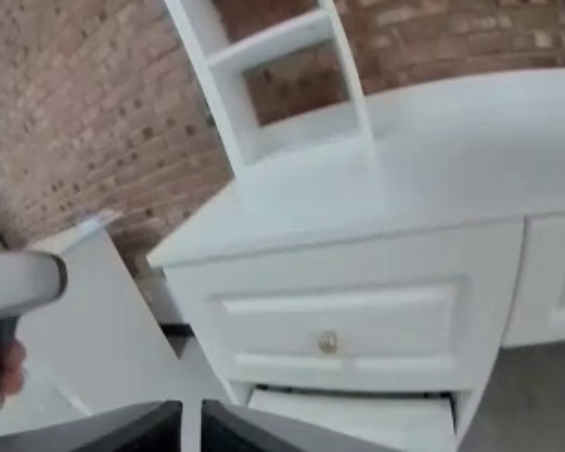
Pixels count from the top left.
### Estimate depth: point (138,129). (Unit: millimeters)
940 mm

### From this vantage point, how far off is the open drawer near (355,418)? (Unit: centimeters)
39.5 cm

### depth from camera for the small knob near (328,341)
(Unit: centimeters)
32.0 cm

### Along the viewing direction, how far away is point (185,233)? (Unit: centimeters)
35.4 cm

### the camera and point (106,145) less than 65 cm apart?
no

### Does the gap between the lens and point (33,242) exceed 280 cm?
no

